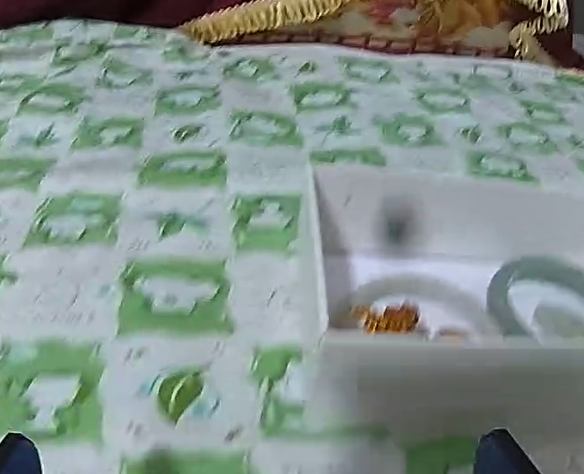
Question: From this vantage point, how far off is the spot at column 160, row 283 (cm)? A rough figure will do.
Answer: 22

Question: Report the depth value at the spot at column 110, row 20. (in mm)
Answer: 404

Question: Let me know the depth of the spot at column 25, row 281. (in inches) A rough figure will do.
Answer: 8

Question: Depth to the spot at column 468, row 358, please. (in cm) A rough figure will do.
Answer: 15

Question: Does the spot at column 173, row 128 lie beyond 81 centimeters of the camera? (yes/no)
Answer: No.

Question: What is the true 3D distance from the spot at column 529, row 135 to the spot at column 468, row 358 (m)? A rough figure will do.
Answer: 0.27

